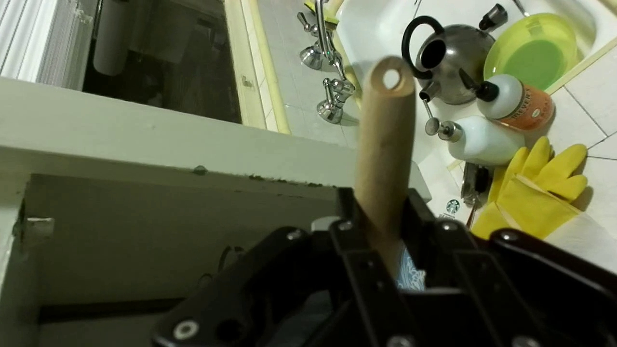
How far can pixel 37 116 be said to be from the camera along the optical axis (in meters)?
0.186

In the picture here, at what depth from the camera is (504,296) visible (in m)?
0.085

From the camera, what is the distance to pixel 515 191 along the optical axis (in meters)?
0.565

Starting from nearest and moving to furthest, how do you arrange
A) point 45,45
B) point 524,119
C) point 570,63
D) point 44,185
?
1. point 44,185
2. point 524,119
3. point 45,45
4. point 570,63

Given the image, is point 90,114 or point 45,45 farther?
point 45,45

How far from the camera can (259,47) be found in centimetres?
92.8

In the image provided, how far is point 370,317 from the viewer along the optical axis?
0.075 m

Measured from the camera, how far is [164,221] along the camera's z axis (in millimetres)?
304

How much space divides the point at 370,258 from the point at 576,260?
63 mm

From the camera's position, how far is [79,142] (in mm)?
189

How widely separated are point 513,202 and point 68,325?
64.3cm

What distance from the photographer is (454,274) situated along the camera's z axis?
3.86 inches

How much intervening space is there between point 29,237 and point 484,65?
0.886m

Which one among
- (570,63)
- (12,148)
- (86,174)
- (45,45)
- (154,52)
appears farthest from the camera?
(154,52)

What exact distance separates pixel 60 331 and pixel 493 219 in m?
0.628

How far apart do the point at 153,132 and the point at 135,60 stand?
129.2 cm

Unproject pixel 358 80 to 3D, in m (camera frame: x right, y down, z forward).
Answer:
(0.139, -0.276, 1.031)

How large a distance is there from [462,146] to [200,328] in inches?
21.21

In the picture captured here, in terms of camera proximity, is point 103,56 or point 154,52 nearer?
point 103,56

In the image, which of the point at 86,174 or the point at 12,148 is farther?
the point at 86,174

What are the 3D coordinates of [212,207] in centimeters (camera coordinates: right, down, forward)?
(-8.4, 2.8, 30.0)

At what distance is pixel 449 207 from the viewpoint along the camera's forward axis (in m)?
0.697

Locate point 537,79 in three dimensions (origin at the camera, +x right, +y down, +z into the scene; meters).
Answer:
(0.456, -0.193, 0.712)
